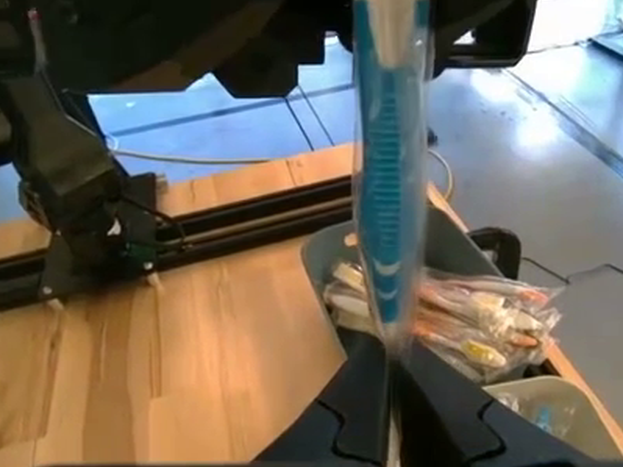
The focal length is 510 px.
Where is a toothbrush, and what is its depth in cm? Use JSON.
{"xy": [389, 283], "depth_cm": 9.9}
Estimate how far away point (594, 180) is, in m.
2.078
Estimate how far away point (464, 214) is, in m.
1.992
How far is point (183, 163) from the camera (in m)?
2.479
